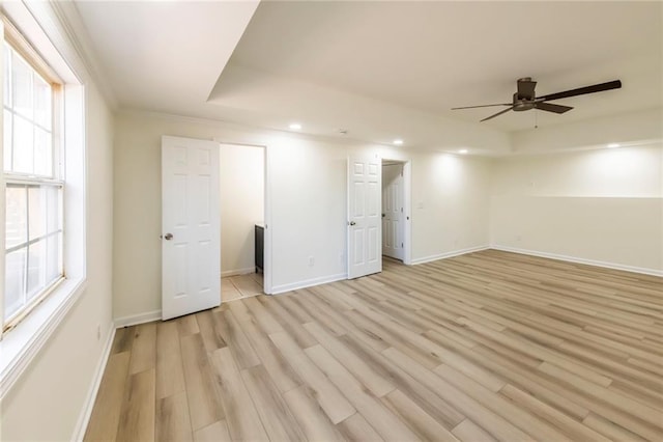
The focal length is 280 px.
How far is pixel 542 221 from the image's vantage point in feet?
20.5

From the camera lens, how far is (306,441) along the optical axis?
1.59 meters

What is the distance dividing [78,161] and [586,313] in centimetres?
503

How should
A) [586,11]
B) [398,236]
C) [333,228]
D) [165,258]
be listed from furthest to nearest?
[398,236]
[333,228]
[165,258]
[586,11]

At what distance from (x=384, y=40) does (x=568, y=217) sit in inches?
231

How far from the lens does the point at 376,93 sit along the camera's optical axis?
12.0 ft

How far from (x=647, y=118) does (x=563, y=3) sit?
3984mm

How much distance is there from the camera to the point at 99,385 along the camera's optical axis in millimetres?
2027

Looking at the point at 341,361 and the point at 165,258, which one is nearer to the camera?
the point at 341,361

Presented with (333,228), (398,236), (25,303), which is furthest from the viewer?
(398,236)

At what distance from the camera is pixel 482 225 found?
22.9ft

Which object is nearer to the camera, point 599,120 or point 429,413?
point 429,413

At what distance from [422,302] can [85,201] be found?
11.6ft

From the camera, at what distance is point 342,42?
2.41m

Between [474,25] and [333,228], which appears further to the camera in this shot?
[333,228]

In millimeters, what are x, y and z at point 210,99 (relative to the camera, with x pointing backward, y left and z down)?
(-2793, 1197, -1207)

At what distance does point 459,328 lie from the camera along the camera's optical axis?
9.62 ft

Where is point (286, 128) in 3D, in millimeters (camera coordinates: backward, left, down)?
(-3803, 608, -1252)

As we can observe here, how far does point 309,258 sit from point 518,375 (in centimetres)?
286

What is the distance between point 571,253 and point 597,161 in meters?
1.90

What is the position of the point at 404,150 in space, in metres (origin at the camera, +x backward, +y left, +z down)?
(-5.37, -1.39, -1.33)

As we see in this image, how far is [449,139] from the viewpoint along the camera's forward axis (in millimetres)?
4895

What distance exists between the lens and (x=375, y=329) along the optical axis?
9.61 feet
